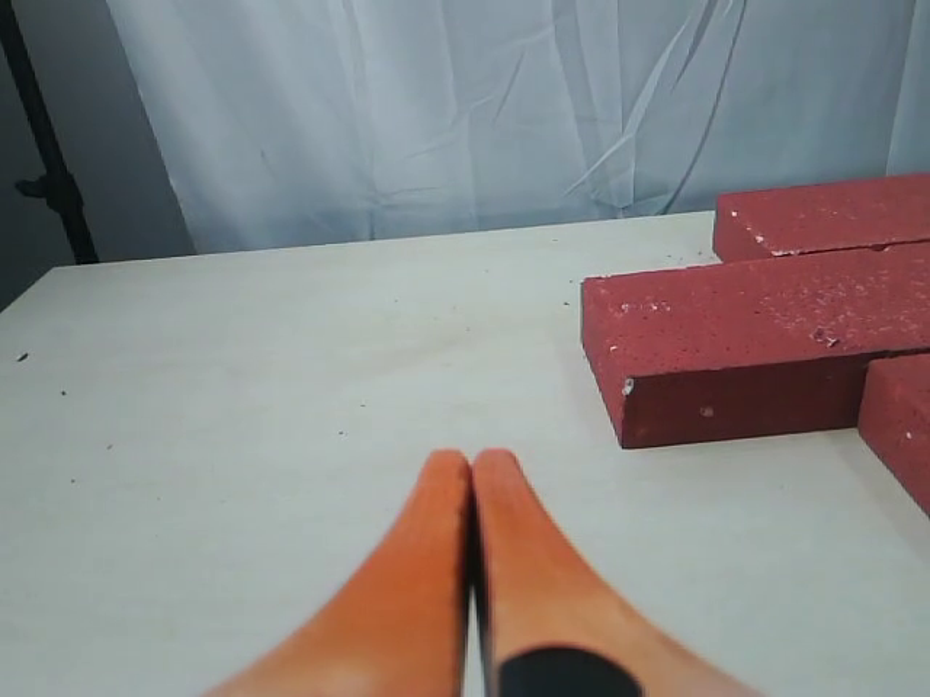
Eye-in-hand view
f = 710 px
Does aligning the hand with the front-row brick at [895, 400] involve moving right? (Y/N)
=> Y.
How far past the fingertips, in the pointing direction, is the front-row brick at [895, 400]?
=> Around 8.7 in.
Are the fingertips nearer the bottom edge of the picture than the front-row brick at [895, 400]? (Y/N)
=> Y.
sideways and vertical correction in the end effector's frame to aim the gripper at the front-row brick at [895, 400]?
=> Right 8.4 in, down 3.7 in.
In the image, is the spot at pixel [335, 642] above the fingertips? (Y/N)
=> N.
